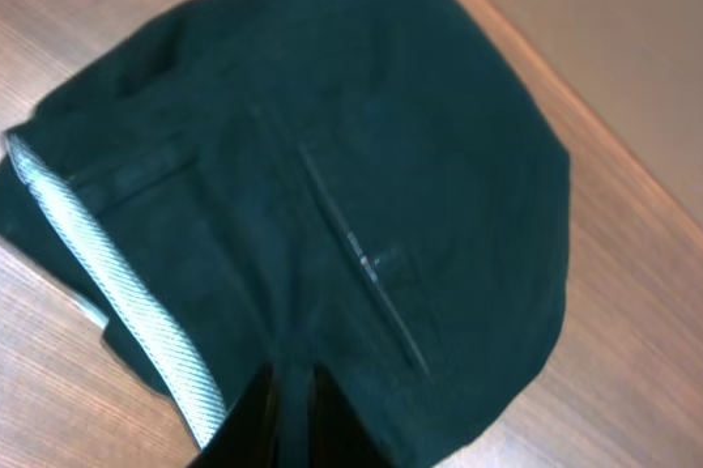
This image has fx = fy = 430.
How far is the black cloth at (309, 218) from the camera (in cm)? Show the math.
Real size: about 35.7 cm
Endpoints: (146, 23), (485, 428)
Apparent size = sqrt((485 - 146)^2 + (428 - 23)^2) = 528 px
Depth = focal length * real size / apparent size = 430 * 35.7 / 528 = 29.1 cm
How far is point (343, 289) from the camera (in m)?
0.273
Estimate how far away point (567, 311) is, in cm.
35.8
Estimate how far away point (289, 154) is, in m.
0.272
